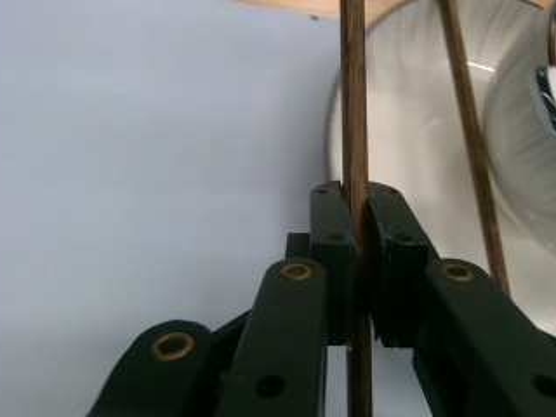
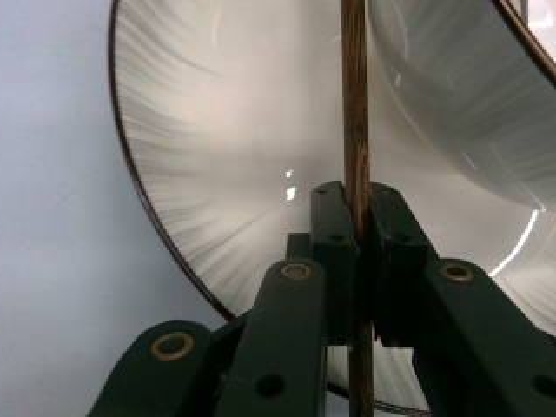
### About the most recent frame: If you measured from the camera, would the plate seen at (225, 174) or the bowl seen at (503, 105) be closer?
The bowl

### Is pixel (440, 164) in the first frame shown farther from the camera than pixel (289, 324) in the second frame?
Yes

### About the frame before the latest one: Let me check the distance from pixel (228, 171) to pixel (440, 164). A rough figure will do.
10 cm

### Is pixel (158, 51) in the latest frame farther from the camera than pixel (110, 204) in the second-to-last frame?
No

